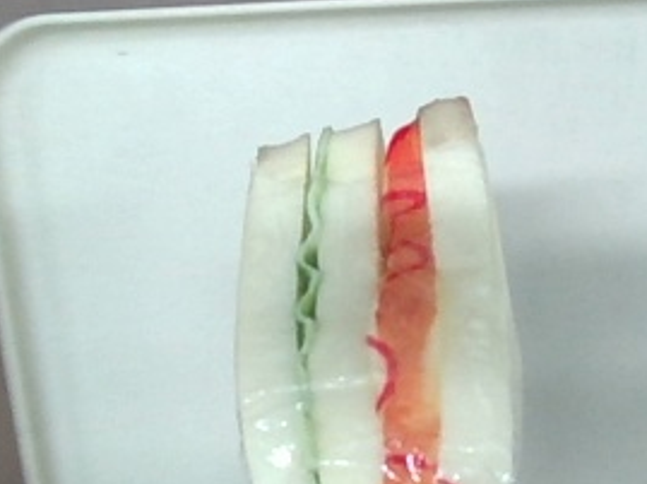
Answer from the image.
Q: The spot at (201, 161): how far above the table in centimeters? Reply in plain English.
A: It's 0.0 centimetres up.
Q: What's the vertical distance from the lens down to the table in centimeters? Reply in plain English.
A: It's 34.1 centimetres up.
